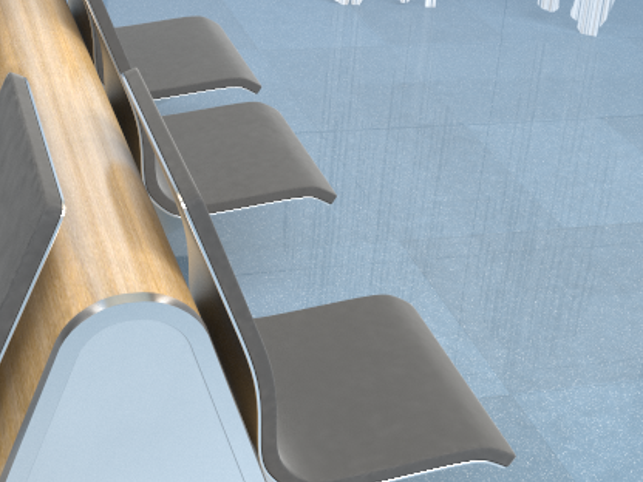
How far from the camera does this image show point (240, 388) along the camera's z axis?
2144 millimetres

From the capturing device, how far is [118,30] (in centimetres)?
388

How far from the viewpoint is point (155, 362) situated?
1.85 meters

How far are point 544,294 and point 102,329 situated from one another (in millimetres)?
1914

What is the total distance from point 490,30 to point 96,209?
354cm

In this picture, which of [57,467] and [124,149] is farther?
[124,149]

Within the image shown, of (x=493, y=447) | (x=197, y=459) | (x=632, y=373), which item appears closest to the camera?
(x=197, y=459)

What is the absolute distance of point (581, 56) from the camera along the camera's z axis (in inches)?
202

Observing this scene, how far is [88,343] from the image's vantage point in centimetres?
180

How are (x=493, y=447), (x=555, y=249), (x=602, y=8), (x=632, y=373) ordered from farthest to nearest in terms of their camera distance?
(x=602, y=8) > (x=555, y=249) > (x=632, y=373) > (x=493, y=447)

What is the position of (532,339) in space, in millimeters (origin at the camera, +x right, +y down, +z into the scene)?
(506, 235, 3307)

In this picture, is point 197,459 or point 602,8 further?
point 602,8

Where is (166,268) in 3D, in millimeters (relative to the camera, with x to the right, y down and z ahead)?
(-217, 38, 1911)

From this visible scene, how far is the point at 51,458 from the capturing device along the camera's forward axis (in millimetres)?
1868

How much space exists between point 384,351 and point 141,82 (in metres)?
0.66

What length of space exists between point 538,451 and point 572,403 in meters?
0.21

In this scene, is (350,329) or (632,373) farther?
(632,373)

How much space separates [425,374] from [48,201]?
85cm

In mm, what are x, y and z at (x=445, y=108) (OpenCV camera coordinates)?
(414, -440, 4569)

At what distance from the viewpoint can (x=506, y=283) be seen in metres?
3.54

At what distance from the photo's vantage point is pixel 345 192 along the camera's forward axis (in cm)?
394

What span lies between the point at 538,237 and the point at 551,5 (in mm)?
1849

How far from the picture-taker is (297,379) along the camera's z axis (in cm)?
238
